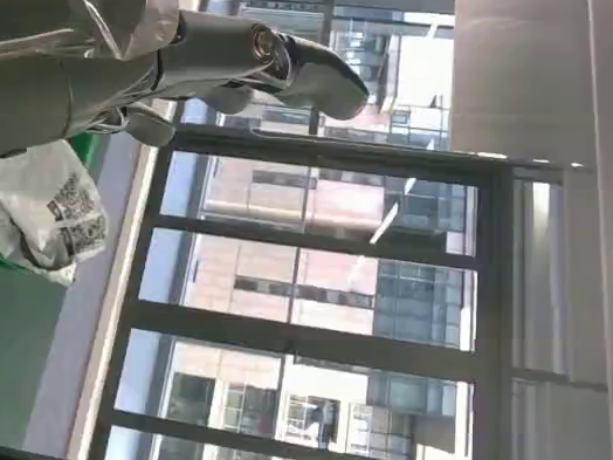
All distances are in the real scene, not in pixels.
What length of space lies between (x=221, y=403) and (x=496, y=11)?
1.905m

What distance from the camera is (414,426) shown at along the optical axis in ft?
6.002

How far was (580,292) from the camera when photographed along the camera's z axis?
1.867m

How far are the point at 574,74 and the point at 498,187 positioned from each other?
51.4 cm

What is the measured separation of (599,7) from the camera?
2058 millimetres

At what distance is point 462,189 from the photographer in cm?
205.6

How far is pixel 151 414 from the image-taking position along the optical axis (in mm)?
1873

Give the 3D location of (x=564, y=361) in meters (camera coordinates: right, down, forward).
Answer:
(0.866, 0.446, 1.816)

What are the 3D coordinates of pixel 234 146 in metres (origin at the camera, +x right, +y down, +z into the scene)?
(-0.317, -0.360, 2.154)

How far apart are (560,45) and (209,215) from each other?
1525 mm

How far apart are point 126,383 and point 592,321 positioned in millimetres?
1699

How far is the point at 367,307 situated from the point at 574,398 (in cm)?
73.1

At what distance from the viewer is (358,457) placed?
1818mm

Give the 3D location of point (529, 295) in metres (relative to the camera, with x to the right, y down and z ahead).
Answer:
(0.783, 0.234, 1.893)

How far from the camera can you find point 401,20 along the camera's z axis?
2283 mm

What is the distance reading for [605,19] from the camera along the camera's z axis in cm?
203.8

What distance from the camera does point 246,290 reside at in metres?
2.016

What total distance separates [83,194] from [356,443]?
1.718 metres
